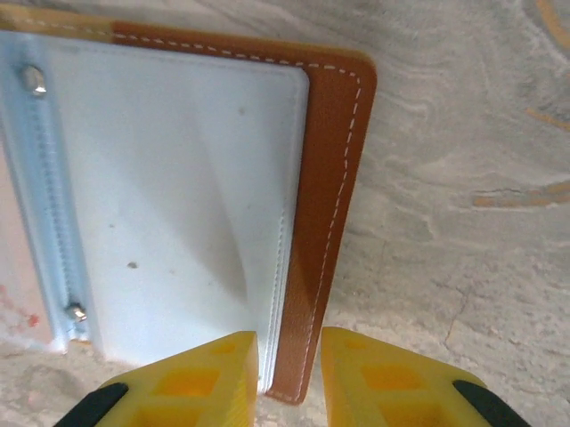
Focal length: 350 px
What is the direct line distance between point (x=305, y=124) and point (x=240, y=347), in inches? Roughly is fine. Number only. 2
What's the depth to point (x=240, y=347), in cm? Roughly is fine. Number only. 8
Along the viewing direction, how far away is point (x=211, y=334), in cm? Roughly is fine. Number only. 10
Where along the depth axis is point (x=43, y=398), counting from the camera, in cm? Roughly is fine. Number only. 15
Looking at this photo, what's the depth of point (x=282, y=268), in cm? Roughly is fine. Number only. 9
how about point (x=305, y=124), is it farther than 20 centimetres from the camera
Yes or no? no
